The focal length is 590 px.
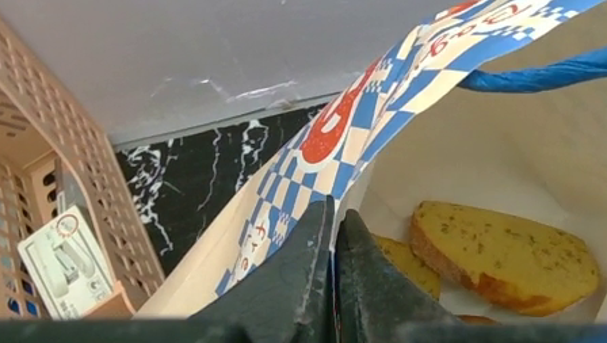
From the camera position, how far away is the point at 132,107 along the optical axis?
1.873 ft

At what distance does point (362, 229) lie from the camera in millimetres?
124

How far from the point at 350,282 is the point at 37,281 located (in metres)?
0.405

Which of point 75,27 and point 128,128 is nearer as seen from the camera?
point 75,27

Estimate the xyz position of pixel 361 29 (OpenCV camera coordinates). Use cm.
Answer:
(5.0, -12.2, 49.4)

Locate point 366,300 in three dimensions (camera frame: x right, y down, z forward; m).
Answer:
(0.010, 0.019, 0.088)

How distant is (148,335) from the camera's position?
0.117ft

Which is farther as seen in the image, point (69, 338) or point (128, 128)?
point (128, 128)

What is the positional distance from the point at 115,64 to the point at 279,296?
1.585ft

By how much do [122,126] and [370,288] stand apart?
1.738ft

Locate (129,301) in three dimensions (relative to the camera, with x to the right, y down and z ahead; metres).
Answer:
(-0.105, 0.079, 0.367)

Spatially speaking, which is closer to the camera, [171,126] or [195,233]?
[195,233]

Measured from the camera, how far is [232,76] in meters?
0.539

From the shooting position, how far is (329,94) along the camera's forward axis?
540mm

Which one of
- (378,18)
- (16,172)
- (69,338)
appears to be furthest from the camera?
(16,172)

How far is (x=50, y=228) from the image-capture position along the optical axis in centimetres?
45.3

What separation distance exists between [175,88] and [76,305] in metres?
0.216

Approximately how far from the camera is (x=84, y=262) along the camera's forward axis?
1.438 feet

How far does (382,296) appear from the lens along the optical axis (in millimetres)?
89

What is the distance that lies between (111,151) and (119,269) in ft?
0.691

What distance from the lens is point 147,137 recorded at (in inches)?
23.00

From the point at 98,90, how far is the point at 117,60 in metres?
0.044

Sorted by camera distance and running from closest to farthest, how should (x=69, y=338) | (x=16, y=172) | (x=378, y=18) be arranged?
(x=69, y=338) < (x=378, y=18) < (x=16, y=172)
